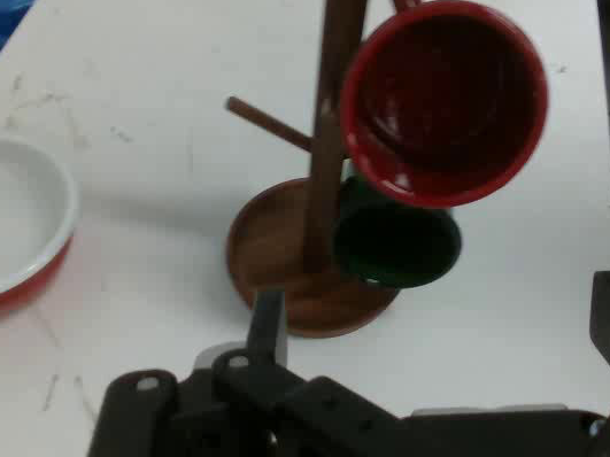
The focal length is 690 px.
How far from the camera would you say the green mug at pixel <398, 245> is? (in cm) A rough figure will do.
50 centimeters
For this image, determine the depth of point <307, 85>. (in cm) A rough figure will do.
66 centimeters
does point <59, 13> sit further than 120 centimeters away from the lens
no
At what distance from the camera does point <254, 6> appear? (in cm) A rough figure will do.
72 centimeters
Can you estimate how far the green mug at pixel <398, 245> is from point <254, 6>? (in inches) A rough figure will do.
14 inches
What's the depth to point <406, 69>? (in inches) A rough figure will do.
15 inches
